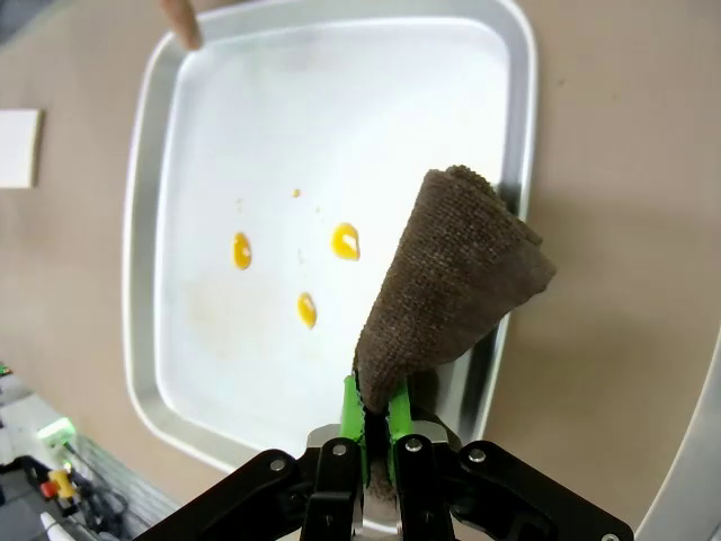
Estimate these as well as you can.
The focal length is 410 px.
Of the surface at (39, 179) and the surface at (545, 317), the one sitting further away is the surface at (39, 179).
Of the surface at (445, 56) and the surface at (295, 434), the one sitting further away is the surface at (295, 434).
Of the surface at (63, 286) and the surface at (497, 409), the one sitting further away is the surface at (63, 286).
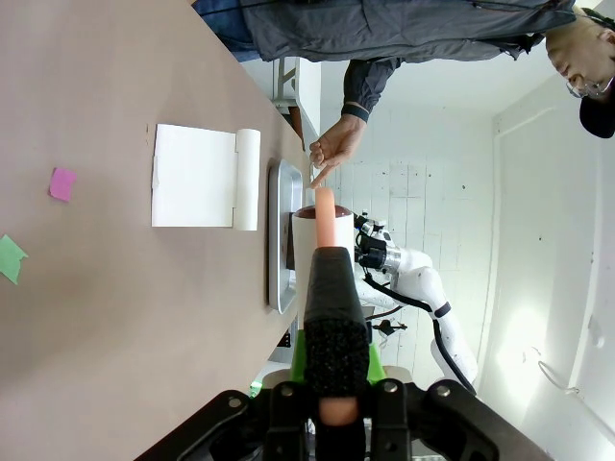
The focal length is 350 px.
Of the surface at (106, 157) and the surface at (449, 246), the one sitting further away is the surface at (449, 246).
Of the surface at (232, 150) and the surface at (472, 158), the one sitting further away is the surface at (472, 158).
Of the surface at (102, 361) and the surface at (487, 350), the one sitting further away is the surface at (487, 350).
